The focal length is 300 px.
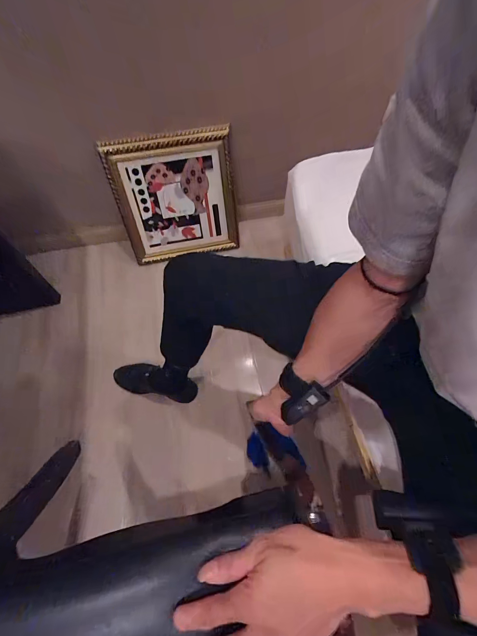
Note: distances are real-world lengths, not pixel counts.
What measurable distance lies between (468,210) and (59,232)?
158.0 centimetres

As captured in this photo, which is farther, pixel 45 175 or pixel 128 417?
pixel 45 175

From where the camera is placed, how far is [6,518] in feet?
1.58

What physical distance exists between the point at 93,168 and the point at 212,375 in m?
0.86

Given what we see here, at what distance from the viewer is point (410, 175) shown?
0.704ft

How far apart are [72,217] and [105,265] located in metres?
0.28

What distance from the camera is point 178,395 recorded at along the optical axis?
0.96m

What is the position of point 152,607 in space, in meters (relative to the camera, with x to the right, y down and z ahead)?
(-0.086, 0.289, 0.294)

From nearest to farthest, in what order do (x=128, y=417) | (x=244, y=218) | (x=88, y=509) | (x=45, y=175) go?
1. (x=88, y=509)
2. (x=128, y=417)
3. (x=45, y=175)
4. (x=244, y=218)

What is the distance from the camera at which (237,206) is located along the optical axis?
1.34 m

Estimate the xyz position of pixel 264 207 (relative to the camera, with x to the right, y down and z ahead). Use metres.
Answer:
(0.126, -0.532, 1.419)

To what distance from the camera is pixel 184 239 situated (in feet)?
4.12

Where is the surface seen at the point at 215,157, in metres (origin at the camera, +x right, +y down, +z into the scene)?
(-0.086, -0.587, 1.082)

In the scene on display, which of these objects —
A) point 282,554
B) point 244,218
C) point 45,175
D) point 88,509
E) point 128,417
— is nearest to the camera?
point 282,554

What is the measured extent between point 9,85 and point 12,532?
3.701 ft

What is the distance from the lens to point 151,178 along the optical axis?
1072 mm

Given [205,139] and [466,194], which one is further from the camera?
[205,139]

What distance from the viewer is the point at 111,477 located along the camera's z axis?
0.86m

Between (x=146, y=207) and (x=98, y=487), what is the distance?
953 mm

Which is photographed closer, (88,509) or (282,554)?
(282,554)

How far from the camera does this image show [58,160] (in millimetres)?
1048

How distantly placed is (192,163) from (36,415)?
0.99 metres

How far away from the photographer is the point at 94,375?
1103 mm
